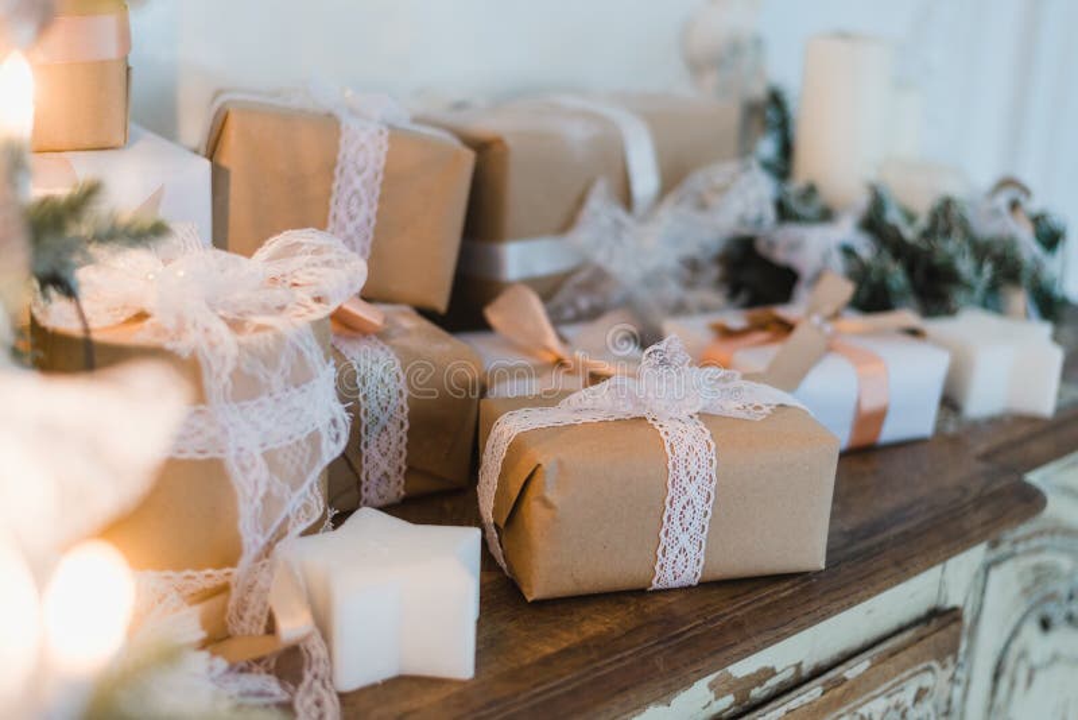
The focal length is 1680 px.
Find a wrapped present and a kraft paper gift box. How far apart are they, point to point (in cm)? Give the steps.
Wrapped present: pixel (231, 409), depth ≈ 74.7 cm
Kraft paper gift box: pixel (623, 498), depth ≈ 81.2 cm
Gap across the image ≈ 18.3 cm
Depth gap = 81.2 - 74.7 = 6.5 cm
Straight-line distance = √(gap across the image² + depth gap²) = √(18.3² + 6.5²) = 19.4 cm
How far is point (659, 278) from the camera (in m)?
1.12
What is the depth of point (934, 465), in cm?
100.2
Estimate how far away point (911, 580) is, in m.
0.91
